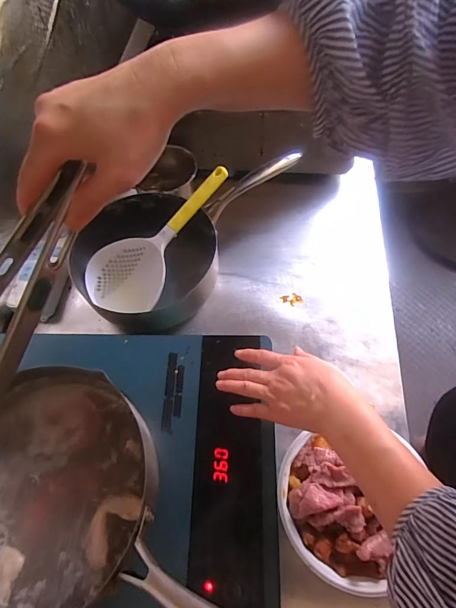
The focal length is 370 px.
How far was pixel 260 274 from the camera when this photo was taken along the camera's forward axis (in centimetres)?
62.5

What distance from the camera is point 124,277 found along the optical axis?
614mm

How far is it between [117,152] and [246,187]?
0.398 m

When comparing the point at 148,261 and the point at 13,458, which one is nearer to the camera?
the point at 13,458

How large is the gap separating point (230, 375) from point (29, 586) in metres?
0.277

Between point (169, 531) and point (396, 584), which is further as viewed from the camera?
point (169, 531)

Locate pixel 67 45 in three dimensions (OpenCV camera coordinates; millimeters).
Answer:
(-314, -507, 727)

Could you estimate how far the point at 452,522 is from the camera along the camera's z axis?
9.73 inches

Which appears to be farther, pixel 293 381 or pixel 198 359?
pixel 198 359

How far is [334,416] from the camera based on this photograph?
1.120 feet

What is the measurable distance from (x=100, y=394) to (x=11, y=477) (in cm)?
11.9

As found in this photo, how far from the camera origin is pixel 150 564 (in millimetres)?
289

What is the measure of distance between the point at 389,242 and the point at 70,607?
137.8 centimetres

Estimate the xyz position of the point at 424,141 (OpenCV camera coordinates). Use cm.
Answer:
(14.4, -11.8, 27.1)

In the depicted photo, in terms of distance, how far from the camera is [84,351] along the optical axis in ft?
1.594

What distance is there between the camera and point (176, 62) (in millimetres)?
218

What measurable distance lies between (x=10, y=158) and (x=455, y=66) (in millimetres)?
718

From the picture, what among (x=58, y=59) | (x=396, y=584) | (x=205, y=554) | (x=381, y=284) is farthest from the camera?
(x=58, y=59)

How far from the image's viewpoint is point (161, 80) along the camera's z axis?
0.716ft

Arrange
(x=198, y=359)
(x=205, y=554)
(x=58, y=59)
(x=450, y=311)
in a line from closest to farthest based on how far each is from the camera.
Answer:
(x=205, y=554)
(x=198, y=359)
(x=58, y=59)
(x=450, y=311)

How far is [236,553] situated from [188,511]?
63mm

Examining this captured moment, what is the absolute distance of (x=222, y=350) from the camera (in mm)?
474

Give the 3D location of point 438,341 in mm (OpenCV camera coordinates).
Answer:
(730, 130, 1285)
